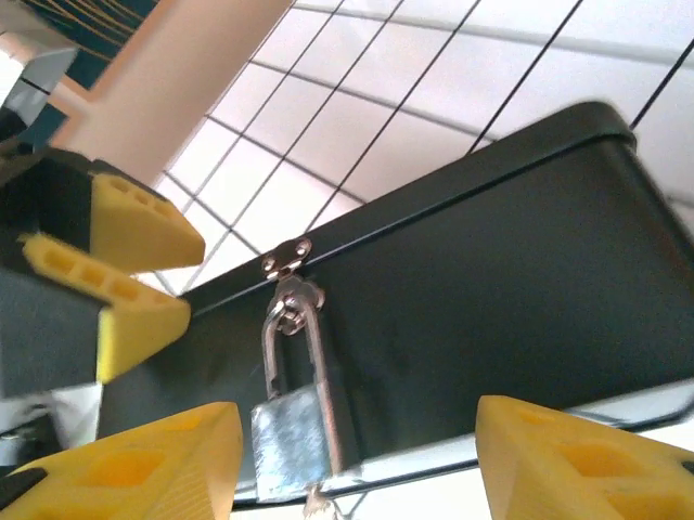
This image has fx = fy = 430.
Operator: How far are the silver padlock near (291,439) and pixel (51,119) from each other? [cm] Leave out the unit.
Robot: 62.1
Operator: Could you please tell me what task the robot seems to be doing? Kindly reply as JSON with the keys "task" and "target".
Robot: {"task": "apparently handling or opening a lock", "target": "padlock hanging on a dark box"}
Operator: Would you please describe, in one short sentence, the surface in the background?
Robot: It is a white surface marked with a grid of dark lines.
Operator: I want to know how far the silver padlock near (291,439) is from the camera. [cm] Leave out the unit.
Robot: 12.3
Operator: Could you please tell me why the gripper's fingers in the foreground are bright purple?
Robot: They're actually yellow, not purple.
